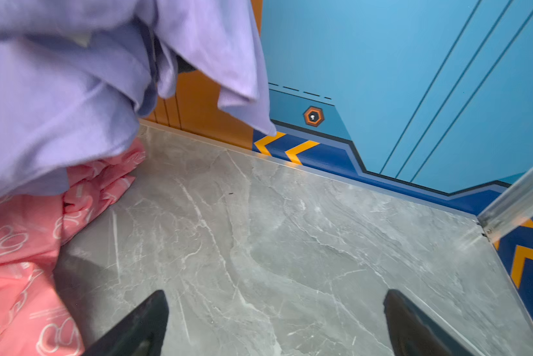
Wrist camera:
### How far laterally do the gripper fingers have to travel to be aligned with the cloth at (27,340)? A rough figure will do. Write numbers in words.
Left: two hundred forty-five millimetres.

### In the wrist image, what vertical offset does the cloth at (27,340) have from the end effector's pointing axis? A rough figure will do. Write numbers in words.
Down: one hundred forty-seven millimetres.

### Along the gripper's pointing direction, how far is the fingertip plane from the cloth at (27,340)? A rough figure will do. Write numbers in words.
Sixty-five millimetres.

